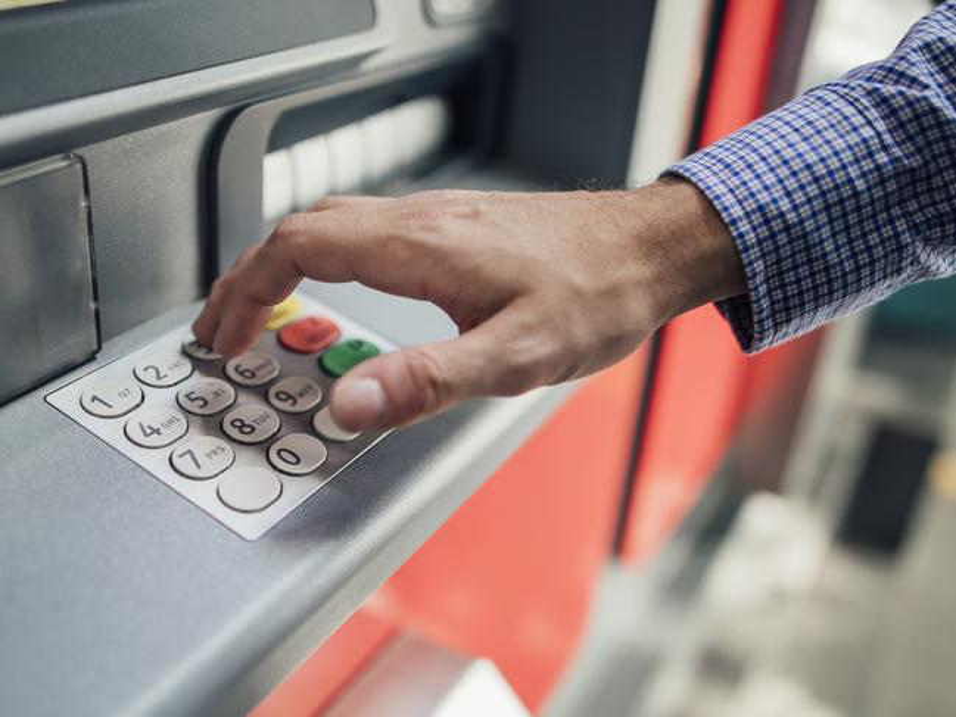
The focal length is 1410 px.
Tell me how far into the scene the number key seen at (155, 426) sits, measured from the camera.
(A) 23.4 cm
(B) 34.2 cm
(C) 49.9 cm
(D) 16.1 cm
B

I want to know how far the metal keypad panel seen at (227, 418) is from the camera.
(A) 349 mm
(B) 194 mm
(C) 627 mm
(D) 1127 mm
A

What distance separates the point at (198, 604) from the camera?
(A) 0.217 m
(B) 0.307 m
B

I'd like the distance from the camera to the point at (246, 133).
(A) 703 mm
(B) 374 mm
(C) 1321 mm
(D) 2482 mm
B

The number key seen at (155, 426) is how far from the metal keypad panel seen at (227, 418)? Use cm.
1.8 cm

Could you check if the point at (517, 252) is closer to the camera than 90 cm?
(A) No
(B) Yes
B

